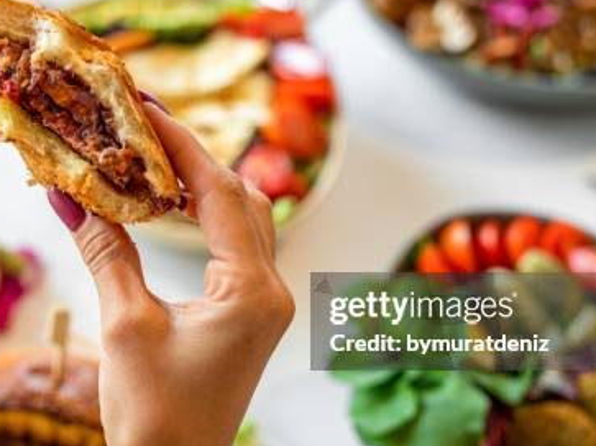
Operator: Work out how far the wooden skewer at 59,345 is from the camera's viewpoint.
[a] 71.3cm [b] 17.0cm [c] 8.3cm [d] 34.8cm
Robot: a
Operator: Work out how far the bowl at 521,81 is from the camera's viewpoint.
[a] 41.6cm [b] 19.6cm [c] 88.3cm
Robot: c
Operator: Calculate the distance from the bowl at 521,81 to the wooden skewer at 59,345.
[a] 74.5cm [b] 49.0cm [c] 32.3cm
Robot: c
